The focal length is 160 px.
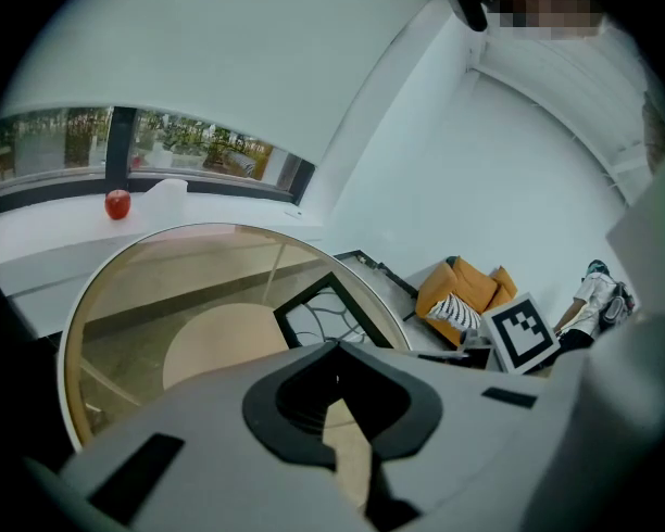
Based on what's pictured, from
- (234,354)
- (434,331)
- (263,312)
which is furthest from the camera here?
(434,331)

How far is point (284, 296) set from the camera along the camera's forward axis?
0.557 meters

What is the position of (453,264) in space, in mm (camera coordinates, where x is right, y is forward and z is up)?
(1159, 1359, 15)

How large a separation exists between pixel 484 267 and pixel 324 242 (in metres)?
1.619

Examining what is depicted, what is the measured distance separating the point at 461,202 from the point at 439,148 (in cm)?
60.2

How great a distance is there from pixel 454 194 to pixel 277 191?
5.275 feet

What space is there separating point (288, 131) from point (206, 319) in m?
0.779

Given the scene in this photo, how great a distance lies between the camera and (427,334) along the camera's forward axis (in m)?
1.218

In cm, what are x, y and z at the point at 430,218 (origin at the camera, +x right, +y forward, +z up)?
(100.0, 148.9, 48.5)

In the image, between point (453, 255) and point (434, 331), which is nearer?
point (434, 331)

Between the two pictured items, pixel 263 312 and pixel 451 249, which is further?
pixel 451 249

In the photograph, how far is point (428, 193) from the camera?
4.728 feet

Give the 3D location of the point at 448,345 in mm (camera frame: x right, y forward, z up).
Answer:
(991, 1155, -693)

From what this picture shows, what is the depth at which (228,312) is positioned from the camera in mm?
469

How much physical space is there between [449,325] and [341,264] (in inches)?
41.92

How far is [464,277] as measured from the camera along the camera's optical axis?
1.263 meters

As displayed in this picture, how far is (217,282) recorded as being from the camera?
428 mm

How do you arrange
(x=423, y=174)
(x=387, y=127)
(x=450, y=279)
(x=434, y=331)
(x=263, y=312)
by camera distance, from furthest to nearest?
(x=423, y=174) > (x=434, y=331) > (x=450, y=279) > (x=387, y=127) > (x=263, y=312)

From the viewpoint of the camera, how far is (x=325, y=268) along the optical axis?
1.665 feet

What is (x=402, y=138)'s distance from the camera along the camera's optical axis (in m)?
0.914

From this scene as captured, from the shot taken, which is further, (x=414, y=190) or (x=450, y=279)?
(x=414, y=190)

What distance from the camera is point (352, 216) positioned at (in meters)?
1.156

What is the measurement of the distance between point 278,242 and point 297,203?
622 mm
